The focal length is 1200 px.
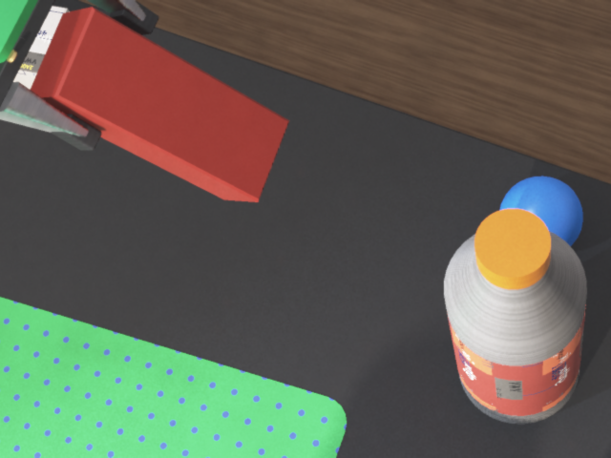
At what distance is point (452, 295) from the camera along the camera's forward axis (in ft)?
1.685

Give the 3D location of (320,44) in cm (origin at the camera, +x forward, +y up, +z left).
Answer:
(145.0, 22.2, -1.8)

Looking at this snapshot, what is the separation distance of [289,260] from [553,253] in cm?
19.9

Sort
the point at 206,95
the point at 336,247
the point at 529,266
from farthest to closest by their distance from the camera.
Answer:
the point at 336,247
the point at 206,95
the point at 529,266

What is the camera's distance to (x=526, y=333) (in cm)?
49.7

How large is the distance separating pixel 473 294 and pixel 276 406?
0.546ft

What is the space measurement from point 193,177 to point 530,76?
0.928 meters

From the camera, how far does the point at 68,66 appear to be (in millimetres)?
466

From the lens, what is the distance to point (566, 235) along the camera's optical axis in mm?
605

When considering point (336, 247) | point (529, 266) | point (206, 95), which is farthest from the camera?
point (336, 247)

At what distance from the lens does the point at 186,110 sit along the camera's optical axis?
49.5cm

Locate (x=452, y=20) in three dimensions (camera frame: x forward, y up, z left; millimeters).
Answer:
(1432, 249, -176)

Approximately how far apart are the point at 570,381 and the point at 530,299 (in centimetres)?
10.3

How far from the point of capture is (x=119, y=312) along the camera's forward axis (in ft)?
2.182

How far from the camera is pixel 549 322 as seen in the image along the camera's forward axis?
496 millimetres

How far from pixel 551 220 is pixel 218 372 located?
0.192 metres

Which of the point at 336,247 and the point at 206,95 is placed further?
the point at 336,247

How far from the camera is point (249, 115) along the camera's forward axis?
51.2 centimetres

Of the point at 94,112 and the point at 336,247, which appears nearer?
the point at 94,112

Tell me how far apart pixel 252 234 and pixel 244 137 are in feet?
0.541

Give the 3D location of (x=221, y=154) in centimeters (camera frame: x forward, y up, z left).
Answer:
(50.6, 3.1, 3.5)

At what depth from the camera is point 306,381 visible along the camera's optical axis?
0.629 metres
